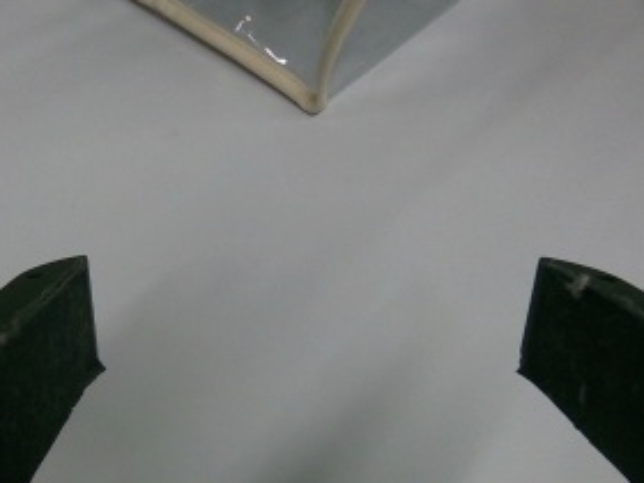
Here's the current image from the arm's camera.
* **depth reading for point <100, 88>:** 23 centimeters.
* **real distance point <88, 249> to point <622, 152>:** 26 centimeters.
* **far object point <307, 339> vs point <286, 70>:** Point <286, 70>.
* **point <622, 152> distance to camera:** 27 centimeters.
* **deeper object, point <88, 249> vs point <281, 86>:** Point <281, 86>.
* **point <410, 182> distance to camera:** 23 centimeters.
